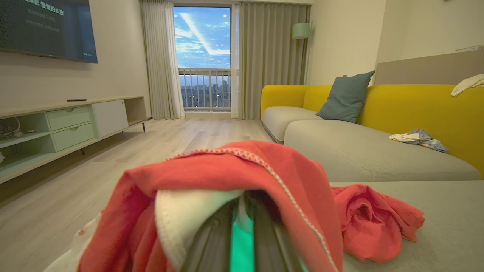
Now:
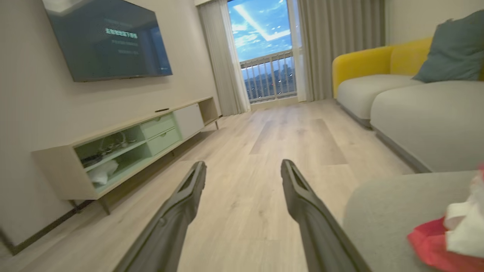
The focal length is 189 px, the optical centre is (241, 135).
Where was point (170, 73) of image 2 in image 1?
[94, 61]
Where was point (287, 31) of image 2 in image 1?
[228, 51]
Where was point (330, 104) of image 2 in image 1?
[257, 125]
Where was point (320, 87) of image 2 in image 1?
[250, 108]
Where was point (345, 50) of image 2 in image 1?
[274, 82]
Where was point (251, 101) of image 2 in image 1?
[185, 109]
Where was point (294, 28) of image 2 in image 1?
[234, 50]
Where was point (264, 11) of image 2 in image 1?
[210, 26]
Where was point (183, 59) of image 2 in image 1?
[115, 49]
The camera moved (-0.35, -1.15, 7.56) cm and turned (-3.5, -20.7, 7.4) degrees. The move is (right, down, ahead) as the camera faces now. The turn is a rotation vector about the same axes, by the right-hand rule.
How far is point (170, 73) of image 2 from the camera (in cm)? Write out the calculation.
Same point in image 1: (94, 61)
Lens distortion: small
Without the rotation = (94, 61) rotated by (3.5, 20.7, -7.4) degrees = (174, 75)
Disparity in x = 174 - 170 = 4 px, too small to triangulate
Estimated depth ≈ 233.3 cm
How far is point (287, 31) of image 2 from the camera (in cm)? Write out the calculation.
Same point in image 1: (228, 51)
Lens distortion: small
Without the rotation = (228, 51) rotated by (3.5, 20.7, -7.4) degrees = (286, 32)
Disparity in x = 286 - 287 = -1 px, too small to triangulate
Estimated depth ≈ 339.2 cm
